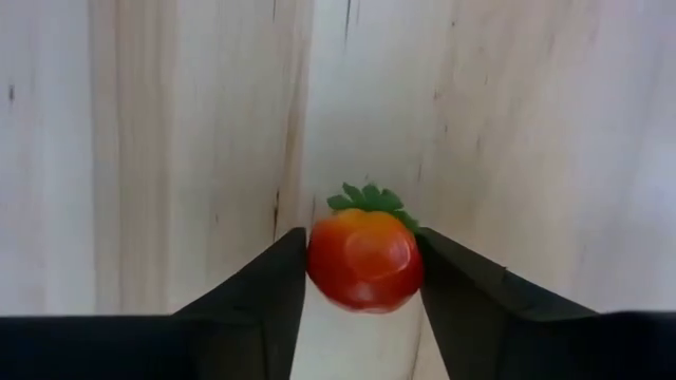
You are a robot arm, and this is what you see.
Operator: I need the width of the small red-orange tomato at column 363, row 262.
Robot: 1.2 in
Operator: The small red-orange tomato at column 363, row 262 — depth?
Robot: 3.4 in
